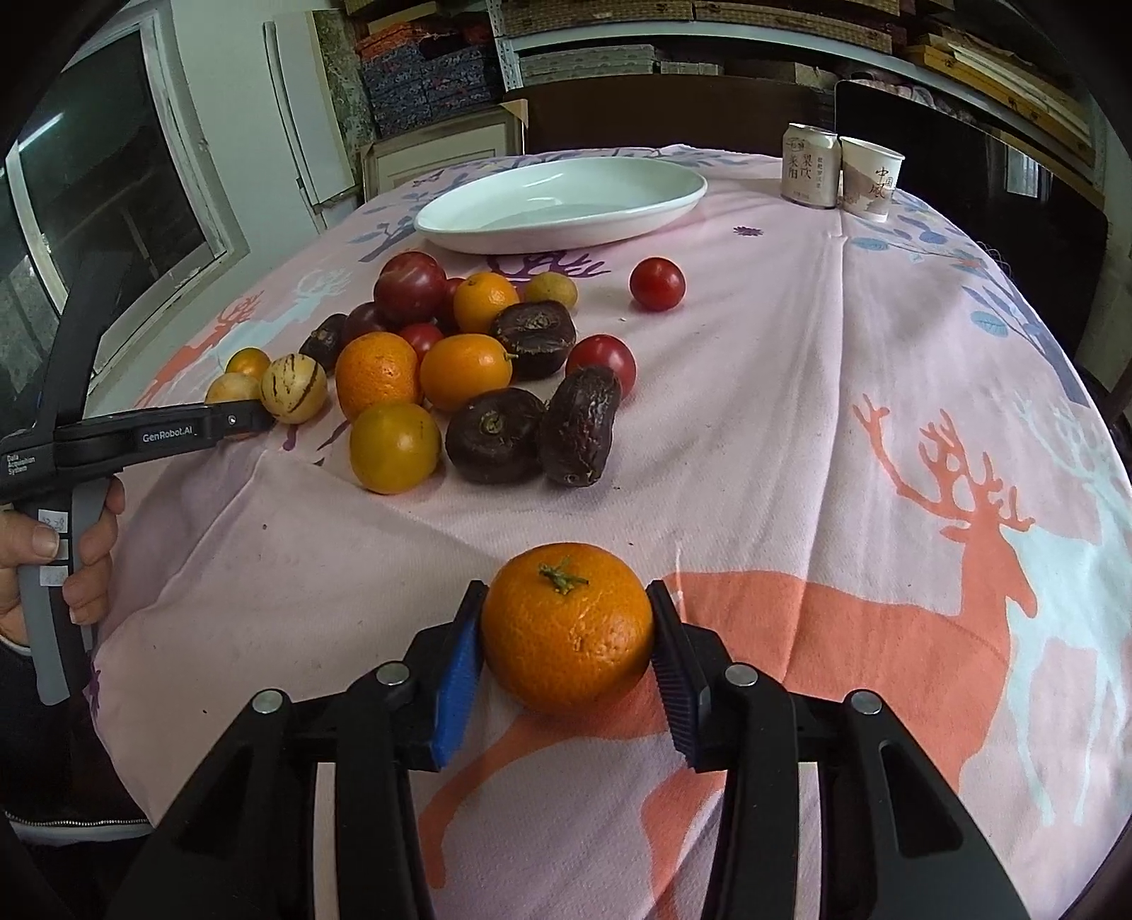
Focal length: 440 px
- Which one is less deep in the scene, the dark wrinkled fruit at (x=575, y=439) or the white plate?
- The dark wrinkled fruit.
- For the can and the orange at (x=567, y=614), which is farther from the camera?
- The can.
- With the gripper opened to 2 inches, will the orange at (x=567, y=614) fit between the fingers? (Y/N)
- Y.
- Distance from the white plate at (x=579, y=202) to the can at (x=811, y=151)? No need to be exact.
- 10 inches.
